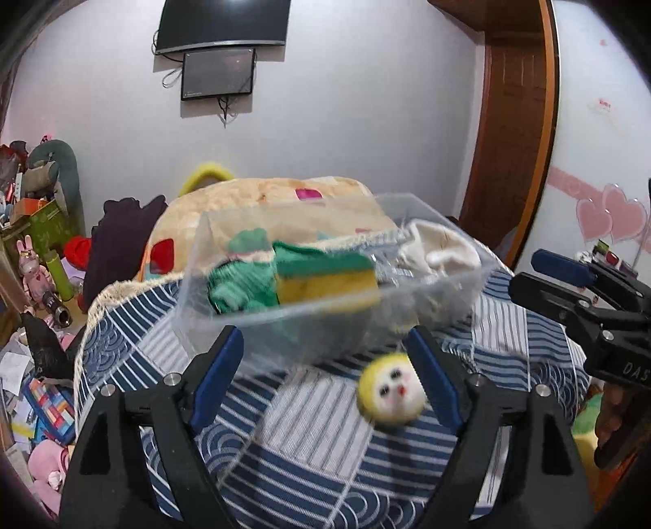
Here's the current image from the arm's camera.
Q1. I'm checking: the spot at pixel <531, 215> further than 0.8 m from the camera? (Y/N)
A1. Y

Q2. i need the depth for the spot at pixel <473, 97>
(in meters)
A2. 1.608 m

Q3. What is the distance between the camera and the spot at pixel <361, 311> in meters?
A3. 0.159 m

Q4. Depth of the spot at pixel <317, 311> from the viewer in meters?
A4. 0.143 m

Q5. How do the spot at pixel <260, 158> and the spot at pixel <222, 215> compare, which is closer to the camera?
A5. the spot at pixel <222, 215>

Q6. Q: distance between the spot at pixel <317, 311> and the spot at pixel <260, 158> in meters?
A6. 1.443 m

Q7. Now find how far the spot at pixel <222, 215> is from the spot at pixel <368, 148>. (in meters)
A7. 1.574 m

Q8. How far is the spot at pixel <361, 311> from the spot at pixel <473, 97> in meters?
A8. 2.495 m

